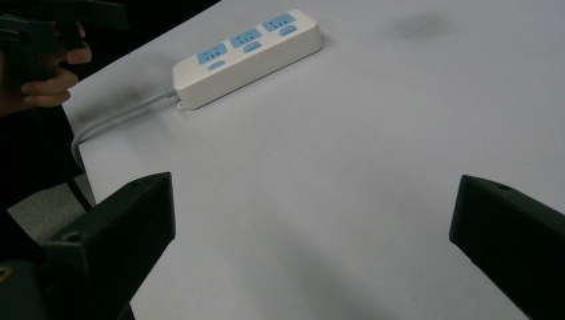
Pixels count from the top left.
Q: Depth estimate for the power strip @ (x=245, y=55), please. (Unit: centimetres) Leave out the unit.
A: 29.6
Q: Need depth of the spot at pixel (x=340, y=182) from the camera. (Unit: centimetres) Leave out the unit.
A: 19.1
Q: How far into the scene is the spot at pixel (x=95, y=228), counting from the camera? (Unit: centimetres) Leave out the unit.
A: 6.4
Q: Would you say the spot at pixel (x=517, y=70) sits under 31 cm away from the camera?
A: yes
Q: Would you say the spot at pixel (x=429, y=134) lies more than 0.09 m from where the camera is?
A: yes
